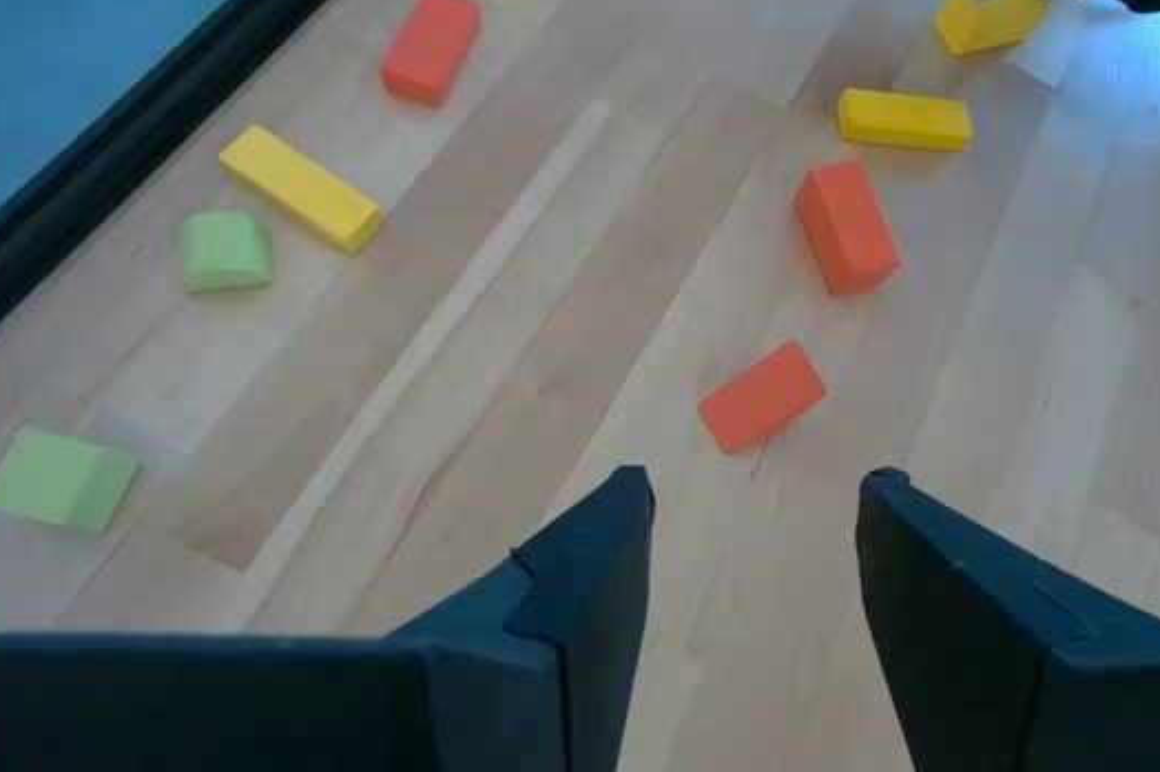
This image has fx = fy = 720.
If this camera image were flipped horizontally twice, which side of the yellow block at pixel 313,195 would the light green block at pixel 63,476 be on: right or left? left
If this photo were mirrored left-to-right, would the light green block at pixel 63,476 then appear to the right of the yellow block at pixel 313,195? yes
Suppose the picture is drawn on a screen starting at its bottom row. Which shows up first, the light green block at pixel 63,476 or the yellow block at pixel 313,195? the light green block
